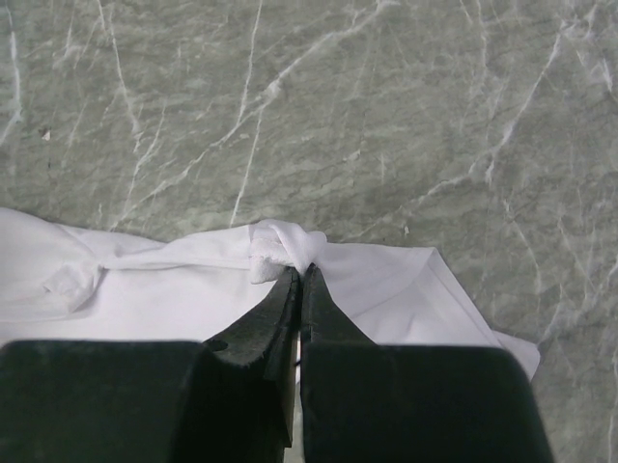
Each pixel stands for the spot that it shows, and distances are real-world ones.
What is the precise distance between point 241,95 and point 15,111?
0.772 feet

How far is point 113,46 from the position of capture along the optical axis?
1.268ft

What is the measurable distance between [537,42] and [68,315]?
50.0cm

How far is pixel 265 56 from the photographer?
0.372 m

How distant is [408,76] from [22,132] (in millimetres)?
388

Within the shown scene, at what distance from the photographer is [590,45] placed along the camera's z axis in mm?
351

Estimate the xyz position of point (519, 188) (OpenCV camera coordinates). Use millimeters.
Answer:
(181, -37, 335)

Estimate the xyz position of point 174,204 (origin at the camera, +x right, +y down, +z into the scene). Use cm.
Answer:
(-13.4, -2.5, 35.6)

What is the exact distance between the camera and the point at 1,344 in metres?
0.340

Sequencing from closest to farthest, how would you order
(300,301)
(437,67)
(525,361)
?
1. (300,301)
2. (525,361)
3. (437,67)

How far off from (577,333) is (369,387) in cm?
36.1

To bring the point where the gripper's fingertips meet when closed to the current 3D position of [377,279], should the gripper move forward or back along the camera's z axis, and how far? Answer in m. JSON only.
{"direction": "forward", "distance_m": 0.190}

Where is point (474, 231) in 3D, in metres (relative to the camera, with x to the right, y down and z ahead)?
(0.139, 0.002, 0.332)

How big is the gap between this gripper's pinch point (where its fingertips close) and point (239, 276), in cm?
19.0

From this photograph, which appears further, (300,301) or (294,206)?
(294,206)

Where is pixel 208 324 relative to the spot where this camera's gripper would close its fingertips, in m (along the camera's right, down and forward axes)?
(-0.088, 0.063, 0.176)

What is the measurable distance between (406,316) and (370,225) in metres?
0.086

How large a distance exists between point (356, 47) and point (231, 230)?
0.213 m

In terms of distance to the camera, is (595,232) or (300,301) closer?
(300,301)

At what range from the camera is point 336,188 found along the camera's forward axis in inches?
13.65

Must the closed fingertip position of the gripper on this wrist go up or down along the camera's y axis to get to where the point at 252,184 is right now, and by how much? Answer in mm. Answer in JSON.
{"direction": "up", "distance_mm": 61}

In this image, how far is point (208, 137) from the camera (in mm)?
364

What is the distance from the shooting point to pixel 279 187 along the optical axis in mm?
351

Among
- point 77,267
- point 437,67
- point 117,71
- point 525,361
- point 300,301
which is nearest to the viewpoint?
point 300,301

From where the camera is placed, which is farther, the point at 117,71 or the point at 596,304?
the point at 117,71

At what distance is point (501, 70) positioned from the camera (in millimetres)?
353

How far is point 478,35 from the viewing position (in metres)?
0.360
